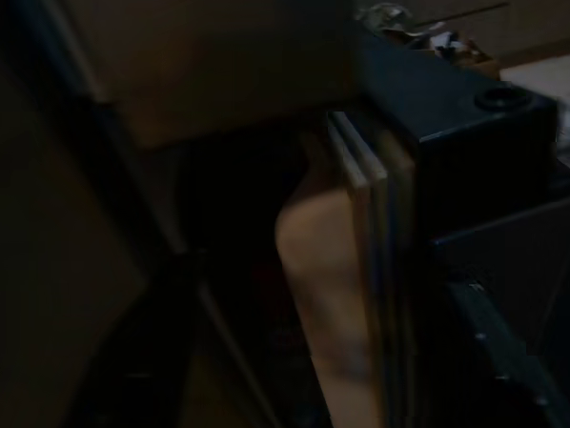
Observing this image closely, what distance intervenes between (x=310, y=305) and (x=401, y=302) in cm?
2.5

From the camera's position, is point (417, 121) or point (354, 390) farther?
point (354, 390)

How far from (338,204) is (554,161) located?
46 millimetres

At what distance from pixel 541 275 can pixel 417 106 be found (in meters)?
0.050

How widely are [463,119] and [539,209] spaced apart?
0.026m

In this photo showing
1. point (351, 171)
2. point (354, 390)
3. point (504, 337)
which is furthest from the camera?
point (354, 390)

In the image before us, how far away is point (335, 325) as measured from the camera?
111 mm

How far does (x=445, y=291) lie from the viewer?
0.081 meters

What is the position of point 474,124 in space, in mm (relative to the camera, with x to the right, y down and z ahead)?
(39, -18, 79)

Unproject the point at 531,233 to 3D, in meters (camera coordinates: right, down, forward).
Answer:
(0.056, 0.004, 0.087)

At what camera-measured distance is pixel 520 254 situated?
0.089m

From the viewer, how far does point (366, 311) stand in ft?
0.343

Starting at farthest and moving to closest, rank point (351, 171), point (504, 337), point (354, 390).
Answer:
point (354, 390), point (351, 171), point (504, 337)

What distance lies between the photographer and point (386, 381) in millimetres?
119

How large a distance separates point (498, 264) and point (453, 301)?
0.87 inches

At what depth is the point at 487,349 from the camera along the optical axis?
66mm

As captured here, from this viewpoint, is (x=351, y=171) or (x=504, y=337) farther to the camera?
(x=351, y=171)

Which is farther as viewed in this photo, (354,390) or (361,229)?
(354,390)

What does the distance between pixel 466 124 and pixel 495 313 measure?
0.038m

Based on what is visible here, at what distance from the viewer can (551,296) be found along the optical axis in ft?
0.313

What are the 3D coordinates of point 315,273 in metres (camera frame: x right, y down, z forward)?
(0.008, 0.015, 0.101)

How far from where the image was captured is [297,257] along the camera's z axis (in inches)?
3.92

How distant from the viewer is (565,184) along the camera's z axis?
8.3cm
